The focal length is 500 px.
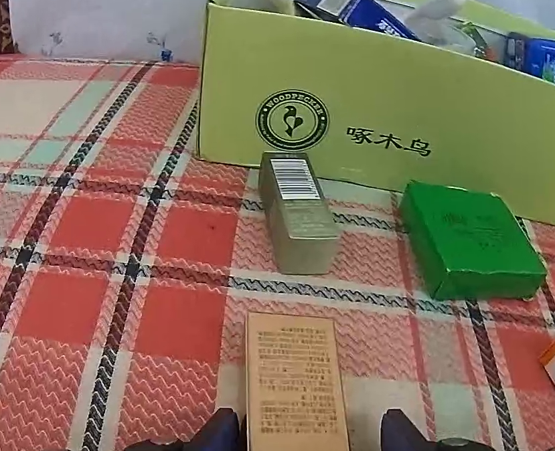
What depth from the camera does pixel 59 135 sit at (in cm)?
26.7

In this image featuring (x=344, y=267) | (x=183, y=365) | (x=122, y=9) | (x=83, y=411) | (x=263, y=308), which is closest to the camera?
(x=83, y=411)

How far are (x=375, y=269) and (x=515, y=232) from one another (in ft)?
0.256

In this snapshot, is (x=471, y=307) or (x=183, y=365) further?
(x=471, y=307)

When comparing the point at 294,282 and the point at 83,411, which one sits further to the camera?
the point at 294,282

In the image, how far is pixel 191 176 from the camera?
0.827ft

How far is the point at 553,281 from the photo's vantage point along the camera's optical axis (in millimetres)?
242

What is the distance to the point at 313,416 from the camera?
0.133 m

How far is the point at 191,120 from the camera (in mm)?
297

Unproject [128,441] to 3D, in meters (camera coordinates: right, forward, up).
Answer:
(-0.050, 0.148, -0.069)

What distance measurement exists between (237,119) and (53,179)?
9.8cm

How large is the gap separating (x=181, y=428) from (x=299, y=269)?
0.283 ft

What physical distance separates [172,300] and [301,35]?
128 millimetres

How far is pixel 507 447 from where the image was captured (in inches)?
6.33

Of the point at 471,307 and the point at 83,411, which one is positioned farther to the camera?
the point at 471,307

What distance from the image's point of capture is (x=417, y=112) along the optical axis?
0.774ft

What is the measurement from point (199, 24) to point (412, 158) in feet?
0.692

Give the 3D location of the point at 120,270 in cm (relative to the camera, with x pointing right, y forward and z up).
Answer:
(-6.6, 20.2, -1.8)

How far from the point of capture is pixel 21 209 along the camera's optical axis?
0.219 metres

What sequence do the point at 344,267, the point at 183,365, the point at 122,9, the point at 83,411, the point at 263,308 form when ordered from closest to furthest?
the point at 83,411 → the point at 183,365 → the point at 263,308 → the point at 344,267 → the point at 122,9

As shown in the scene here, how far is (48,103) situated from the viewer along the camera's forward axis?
0.294 m

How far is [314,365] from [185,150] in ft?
0.533

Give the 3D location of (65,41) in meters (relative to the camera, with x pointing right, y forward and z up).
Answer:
(-0.175, 0.367, 0.157)
